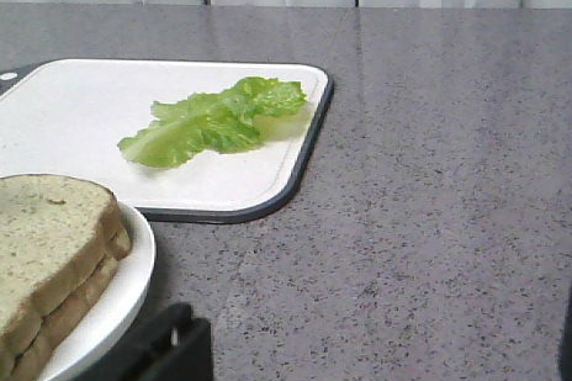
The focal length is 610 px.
[INFO] lateral correction for the lettuce: left
[INFO] the plate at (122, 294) lateral position vs fingertips: 0.150m to the left
[INFO] the plate along-axis offset from the gripper tips: 0.211m
